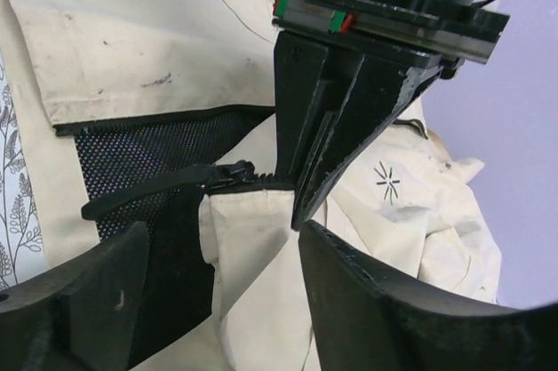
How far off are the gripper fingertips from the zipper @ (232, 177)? 2.0 centimetres in a straight line.
